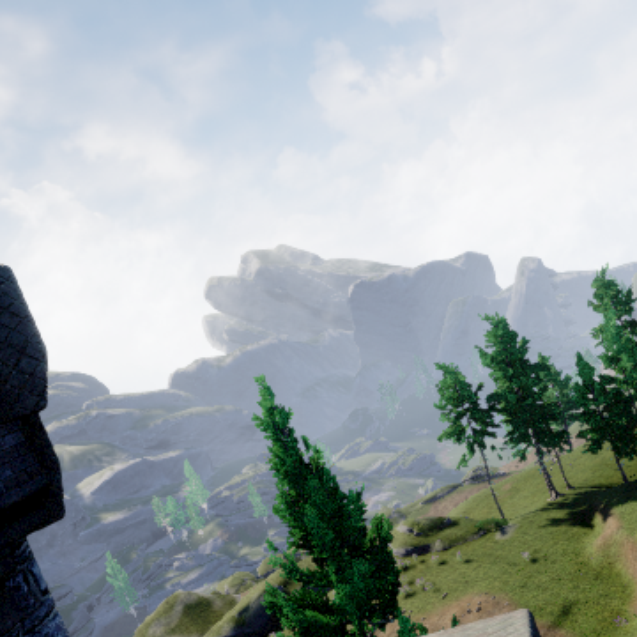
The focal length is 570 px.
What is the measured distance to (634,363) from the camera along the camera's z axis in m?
32.9

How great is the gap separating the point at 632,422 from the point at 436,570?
15490 millimetres

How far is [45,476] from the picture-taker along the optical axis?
7220mm

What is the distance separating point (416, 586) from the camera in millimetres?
33977

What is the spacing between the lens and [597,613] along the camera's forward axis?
24873 mm

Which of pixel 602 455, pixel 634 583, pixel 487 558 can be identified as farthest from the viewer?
pixel 602 455

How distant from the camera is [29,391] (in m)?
7.15

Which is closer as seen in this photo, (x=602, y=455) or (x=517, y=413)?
(x=517, y=413)

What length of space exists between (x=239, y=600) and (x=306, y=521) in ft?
140

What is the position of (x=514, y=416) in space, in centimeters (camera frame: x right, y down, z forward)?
(1382, 696, 3808)

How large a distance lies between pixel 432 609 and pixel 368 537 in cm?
2406

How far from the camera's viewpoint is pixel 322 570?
35.0 feet

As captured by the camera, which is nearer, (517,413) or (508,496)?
(517,413)

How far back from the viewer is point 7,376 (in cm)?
707

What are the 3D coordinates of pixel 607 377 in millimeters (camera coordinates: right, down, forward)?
(17994, 3745, 33279)

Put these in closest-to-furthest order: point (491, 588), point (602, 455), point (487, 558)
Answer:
point (491, 588)
point (487, 558)
point (602, 455)

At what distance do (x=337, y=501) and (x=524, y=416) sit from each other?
29693 millimetres

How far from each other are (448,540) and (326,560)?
29190 mm

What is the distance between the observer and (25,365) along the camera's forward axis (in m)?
7.19

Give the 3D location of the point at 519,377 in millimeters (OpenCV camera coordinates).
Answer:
(13956, 4180, 37562)

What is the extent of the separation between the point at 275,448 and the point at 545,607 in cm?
2254

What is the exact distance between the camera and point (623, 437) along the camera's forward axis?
32.8 meters
